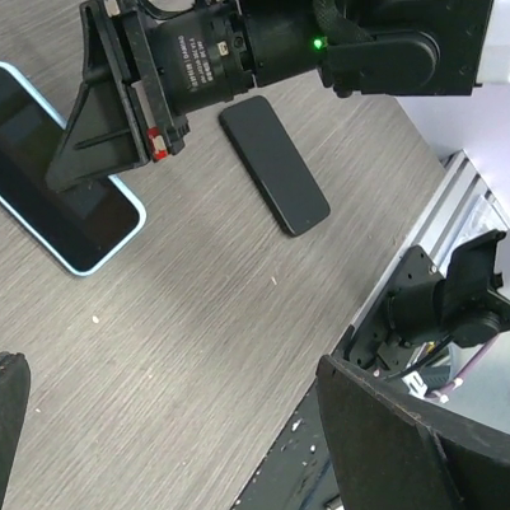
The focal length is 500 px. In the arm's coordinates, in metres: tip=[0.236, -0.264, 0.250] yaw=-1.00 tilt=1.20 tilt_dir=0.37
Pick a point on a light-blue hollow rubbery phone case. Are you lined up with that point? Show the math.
Light-blue hollow rubbery phone case: pixel (10, 69)
Where the gripper would land if lowered straight down: (20, 411)
Offset right in the picture ≈ -0.033 m
Offset up in the picture ≈ 0.250 m
Picture right, in the arm's axes = (cos(yaw), sin(yaw)) = (cos(-1.00), sin(-1.00)) = (0.540, -0.841)
Picture up, in the arm's axes = (-sin(yaw), cos(yaw)) = (0.841, 0.540)
Move = offset right * picture right + offset up * picture up = -0.033 * (0.540, -0.841) + 0.250 * (0.841, 0.540) = (0.192, 0.163) m
Target = tip + move = (0.236, -0.264) + (0.192, 0.163) = (0.428, -0.101) m
Distance to move = sqrt(0.192^2 + 0.163^2) = 0.252 m
Lined up (within 0.02 m)? 0.252 >= 0.02, so no
